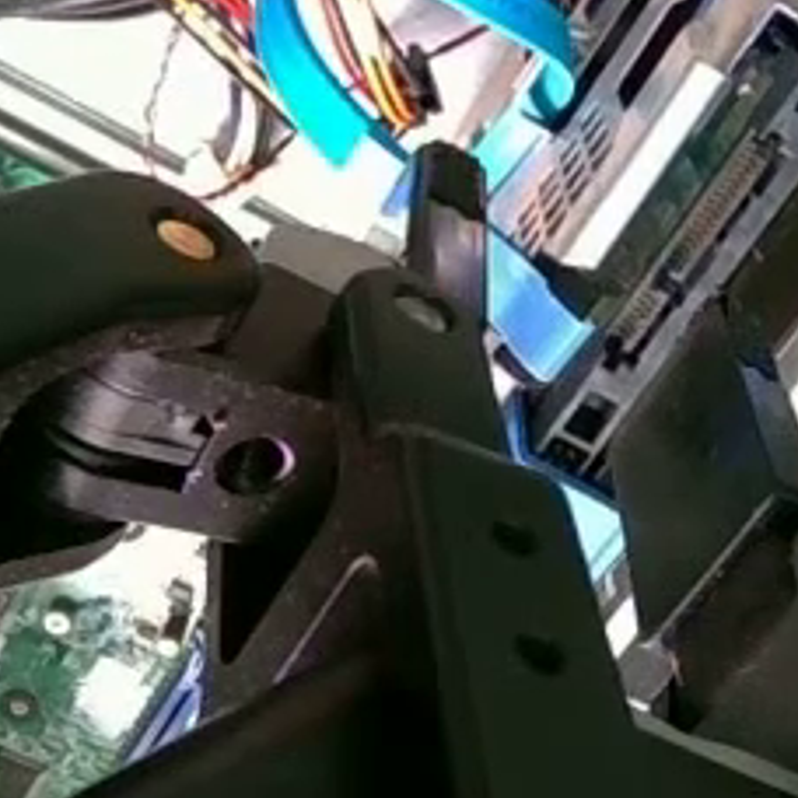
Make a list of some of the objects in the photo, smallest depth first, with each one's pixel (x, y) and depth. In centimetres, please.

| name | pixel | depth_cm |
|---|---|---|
| blue flat cable | [533, 323] | 15.0 |
| black cable connector | [418, 85] | 29.9 |

